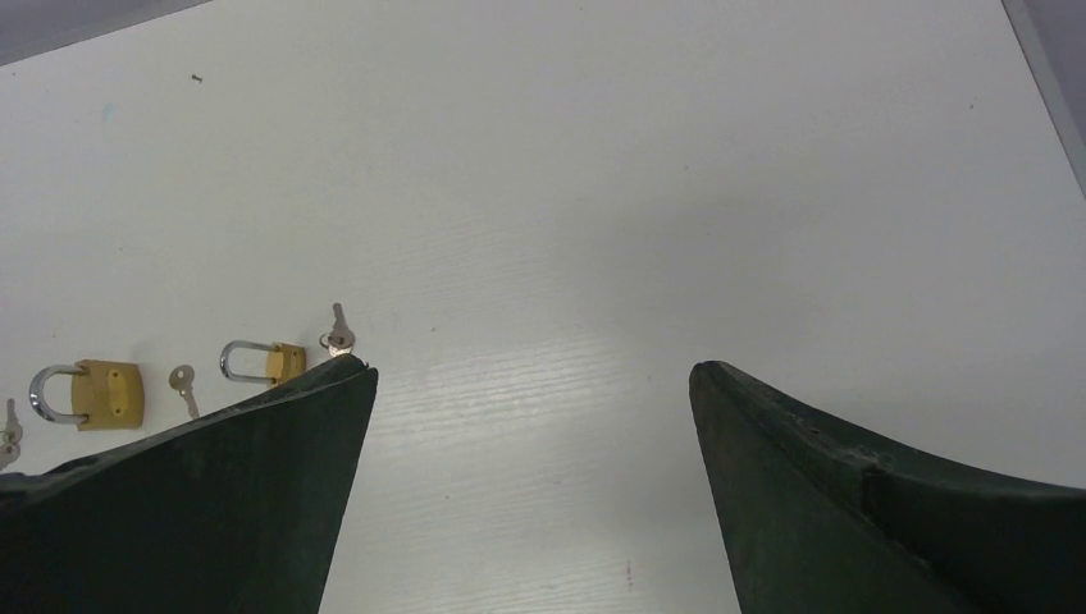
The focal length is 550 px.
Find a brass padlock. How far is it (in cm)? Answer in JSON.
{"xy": [106, 383], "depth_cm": 37.5}
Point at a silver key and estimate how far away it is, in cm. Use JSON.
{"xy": [182, 374], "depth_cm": 39.8}
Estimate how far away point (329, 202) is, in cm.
40.4
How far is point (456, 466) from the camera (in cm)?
35.0
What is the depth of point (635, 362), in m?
0.343
